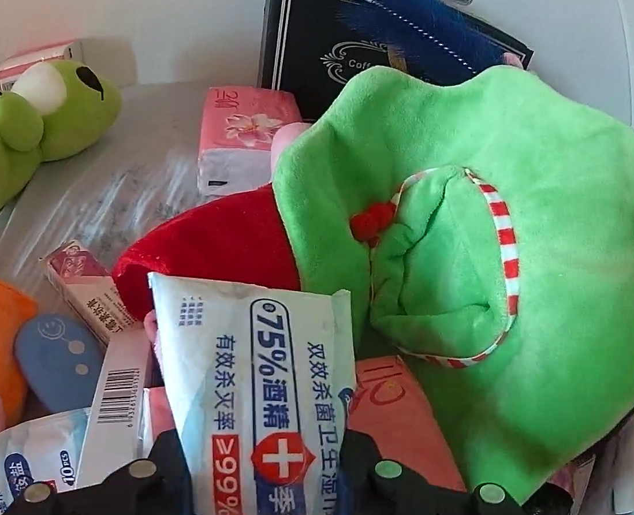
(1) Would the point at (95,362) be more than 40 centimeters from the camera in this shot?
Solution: No.
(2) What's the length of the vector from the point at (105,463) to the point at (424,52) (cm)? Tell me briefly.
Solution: roughly 30.3 centimeters
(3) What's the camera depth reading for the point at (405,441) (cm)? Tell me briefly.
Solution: It's roughly 11.3 centimeters from the lens.
